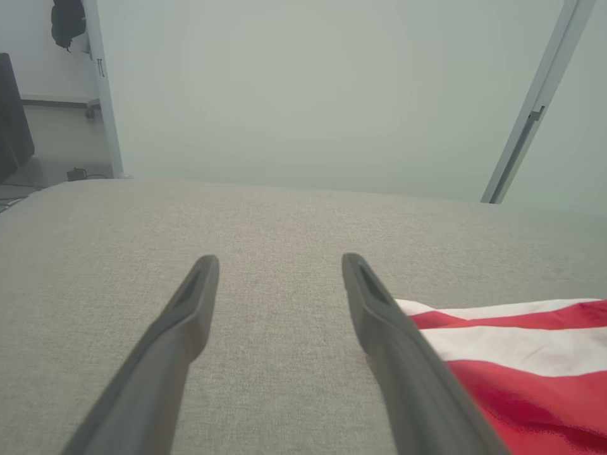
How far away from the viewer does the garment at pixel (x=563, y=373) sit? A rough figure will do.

Estimated at 23 centimeters.

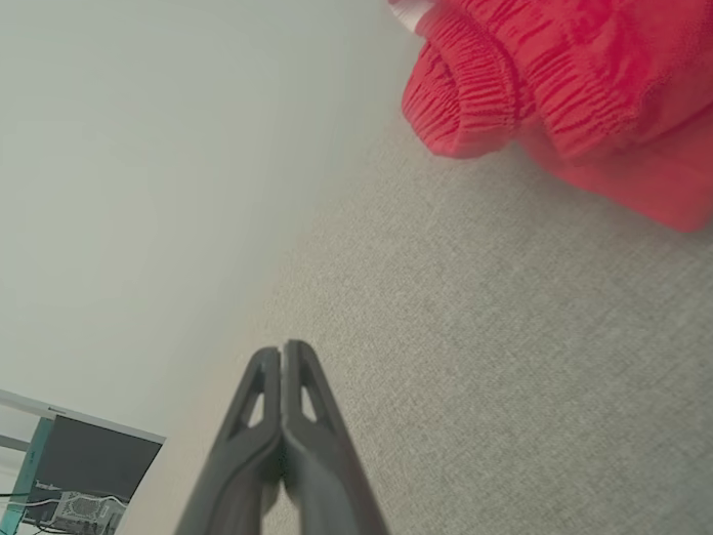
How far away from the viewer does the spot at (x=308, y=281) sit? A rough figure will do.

Estimated at 36 centimeters.

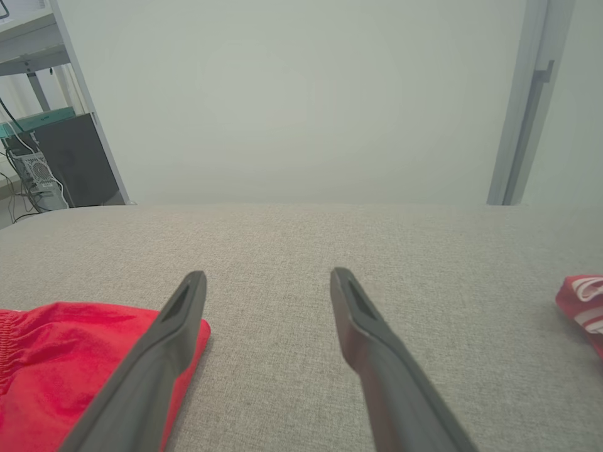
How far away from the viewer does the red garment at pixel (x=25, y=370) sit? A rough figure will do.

Estimated at 16 centimeters.

